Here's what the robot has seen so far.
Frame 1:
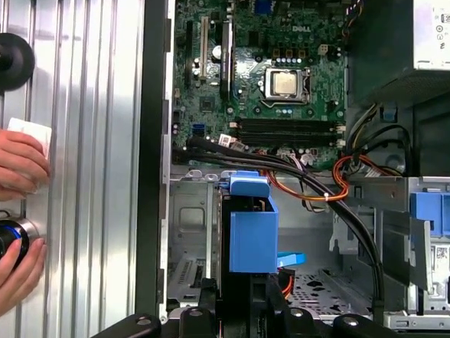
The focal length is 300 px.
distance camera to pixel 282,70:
17 inches.
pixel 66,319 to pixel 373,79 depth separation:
2 inches.
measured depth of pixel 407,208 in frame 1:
11 inches.
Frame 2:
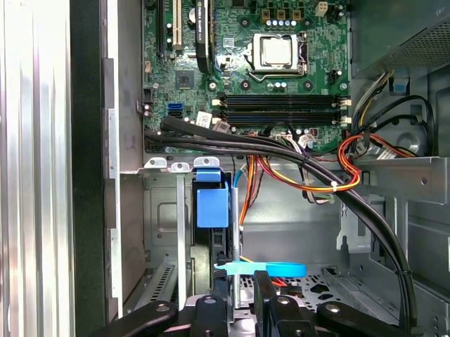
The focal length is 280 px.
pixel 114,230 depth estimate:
7 inches.
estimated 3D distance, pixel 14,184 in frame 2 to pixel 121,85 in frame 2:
8 inches.
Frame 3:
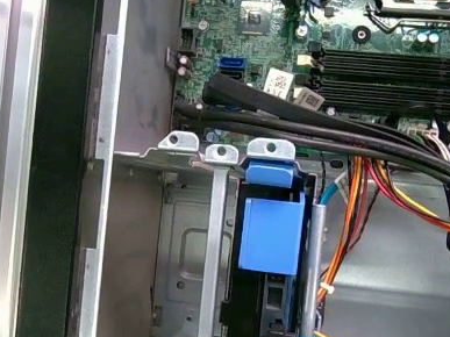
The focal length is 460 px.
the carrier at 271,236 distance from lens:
6 inches.
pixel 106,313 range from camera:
9 inches.
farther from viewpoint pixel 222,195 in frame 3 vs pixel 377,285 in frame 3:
Pixel 377,285 in frame 3.
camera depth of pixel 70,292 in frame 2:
14 inches.
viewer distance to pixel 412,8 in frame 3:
12 inches.
